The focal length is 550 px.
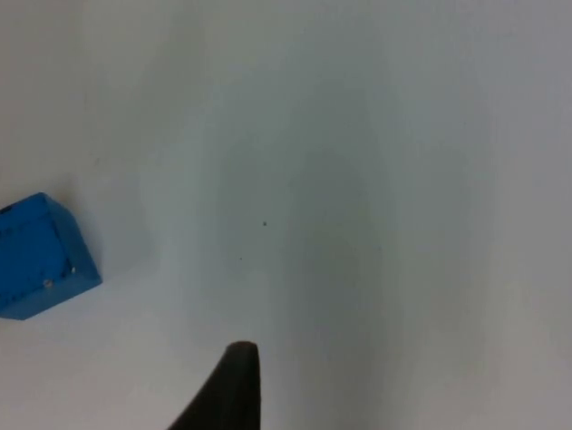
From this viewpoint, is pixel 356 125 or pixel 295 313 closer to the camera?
pixel 295 313

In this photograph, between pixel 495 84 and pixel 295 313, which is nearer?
pixel 295 313

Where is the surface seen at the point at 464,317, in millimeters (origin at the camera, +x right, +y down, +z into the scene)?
(110, 63, 341)

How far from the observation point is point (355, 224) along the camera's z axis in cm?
35.2

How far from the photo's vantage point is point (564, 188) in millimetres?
363

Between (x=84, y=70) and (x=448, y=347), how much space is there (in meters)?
0.291

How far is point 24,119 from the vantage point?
358 mm

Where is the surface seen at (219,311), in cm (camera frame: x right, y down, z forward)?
(-4.0, 5.9, 33.5)

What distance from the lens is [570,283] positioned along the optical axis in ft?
1.145

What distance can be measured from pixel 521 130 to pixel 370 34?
120 mm

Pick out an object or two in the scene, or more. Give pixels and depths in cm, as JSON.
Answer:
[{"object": "blue block", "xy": [35, 256], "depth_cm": 29.0}]

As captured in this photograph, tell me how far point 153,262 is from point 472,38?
0.261m

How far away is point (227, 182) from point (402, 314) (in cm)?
13.7

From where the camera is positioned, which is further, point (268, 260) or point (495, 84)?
point (495, 84)

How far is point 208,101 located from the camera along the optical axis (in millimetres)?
367

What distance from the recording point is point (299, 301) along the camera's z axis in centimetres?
33.9

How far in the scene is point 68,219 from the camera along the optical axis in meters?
0.329

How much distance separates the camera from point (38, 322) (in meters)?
0.329
